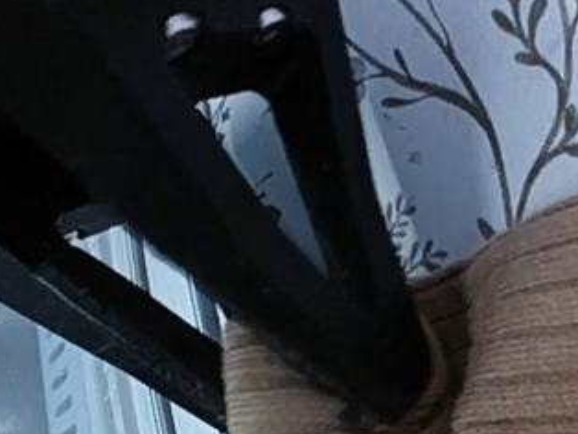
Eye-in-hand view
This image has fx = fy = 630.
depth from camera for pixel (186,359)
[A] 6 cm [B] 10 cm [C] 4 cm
B
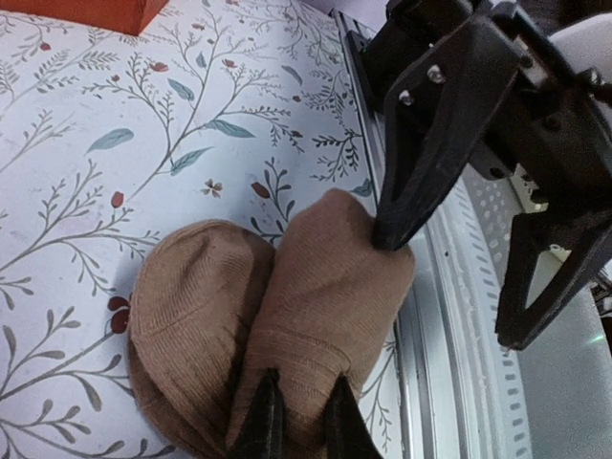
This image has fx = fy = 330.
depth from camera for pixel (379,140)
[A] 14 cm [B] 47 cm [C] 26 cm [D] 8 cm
C
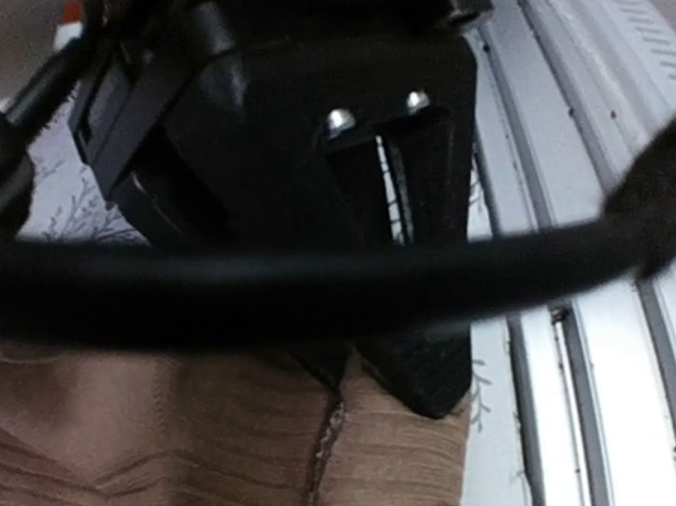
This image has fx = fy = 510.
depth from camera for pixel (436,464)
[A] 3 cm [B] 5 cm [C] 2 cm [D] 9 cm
D
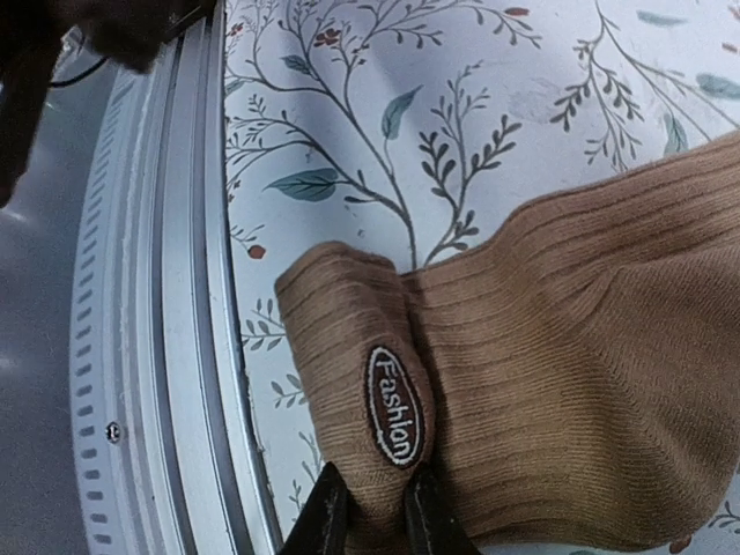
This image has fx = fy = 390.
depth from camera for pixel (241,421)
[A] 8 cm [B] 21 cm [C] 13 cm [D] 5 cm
C
